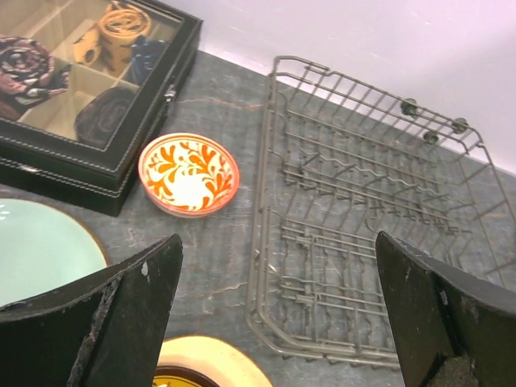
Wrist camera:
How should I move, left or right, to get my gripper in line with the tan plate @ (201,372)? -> Left.
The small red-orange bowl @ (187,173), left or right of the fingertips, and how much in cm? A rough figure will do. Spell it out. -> Twelve centimetres left.
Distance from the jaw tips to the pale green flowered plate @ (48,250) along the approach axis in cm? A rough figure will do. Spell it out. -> Nine centimetres.
